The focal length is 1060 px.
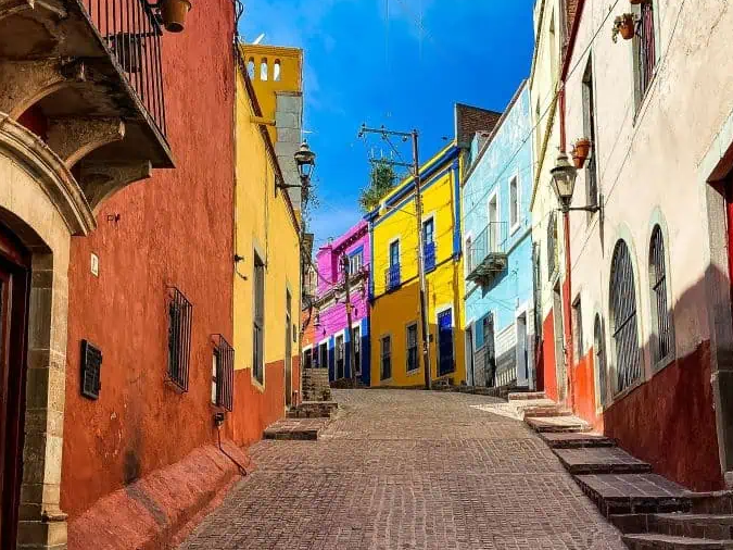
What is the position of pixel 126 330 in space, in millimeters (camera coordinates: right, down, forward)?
(-1802, 420, 8042)

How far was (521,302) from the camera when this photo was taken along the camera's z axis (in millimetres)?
24715

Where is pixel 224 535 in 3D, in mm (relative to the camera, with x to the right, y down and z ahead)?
(-1139, 2083, 8571)

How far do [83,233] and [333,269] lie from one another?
118 ft

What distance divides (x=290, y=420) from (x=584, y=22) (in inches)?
295

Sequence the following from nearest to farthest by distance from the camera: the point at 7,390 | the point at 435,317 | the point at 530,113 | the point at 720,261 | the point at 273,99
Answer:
the point at 7,390 < the point at 720,261 < the point at 273,99 < the point at 530,113 < the point at 435,317

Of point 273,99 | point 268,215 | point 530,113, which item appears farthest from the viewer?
point 530,113

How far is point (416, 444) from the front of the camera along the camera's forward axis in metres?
13.6

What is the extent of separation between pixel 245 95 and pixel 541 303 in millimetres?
9943

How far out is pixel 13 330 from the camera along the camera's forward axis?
6.26m

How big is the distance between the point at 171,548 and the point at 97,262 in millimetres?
2306

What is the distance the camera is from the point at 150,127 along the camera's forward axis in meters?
6.56

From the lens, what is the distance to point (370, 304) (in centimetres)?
3755

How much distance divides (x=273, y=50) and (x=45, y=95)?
49.5ft

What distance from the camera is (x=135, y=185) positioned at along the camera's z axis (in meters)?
8.25

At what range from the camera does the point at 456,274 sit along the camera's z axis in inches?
1230

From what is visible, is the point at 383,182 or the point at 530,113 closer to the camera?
the point at 530,113

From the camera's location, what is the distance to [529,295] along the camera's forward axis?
79.0 ft

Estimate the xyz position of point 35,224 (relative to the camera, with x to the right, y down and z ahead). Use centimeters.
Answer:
(-185, -28, 599)

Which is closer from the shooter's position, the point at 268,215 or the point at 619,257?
the point at 619,257

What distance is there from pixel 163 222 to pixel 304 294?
861 inches

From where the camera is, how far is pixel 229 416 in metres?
12.3
